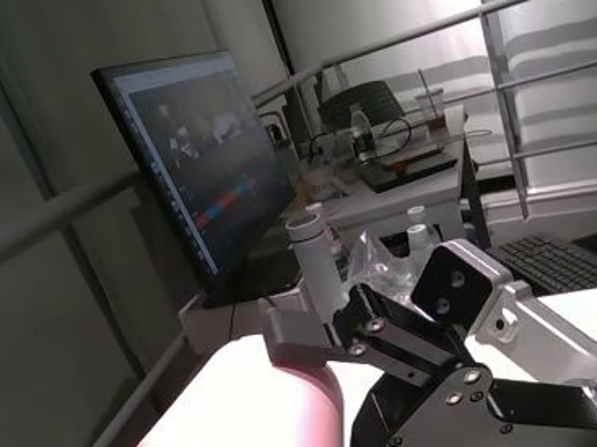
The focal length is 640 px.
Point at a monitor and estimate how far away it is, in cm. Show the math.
Pixel: (186, 119)
Edge pixels: (158, 61), (253, 242)
Size in pixels = sqrt((253 - 158)^2 + (242 - 61)^2) = 204 px
Real size ≈ 36.8 cm
Depth = focal length * real size / size in pixels = 640 * 36.8 / 204 = 115.5 cm
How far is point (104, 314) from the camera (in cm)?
139.4
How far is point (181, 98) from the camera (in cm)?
113.3
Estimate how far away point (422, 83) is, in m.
3.186
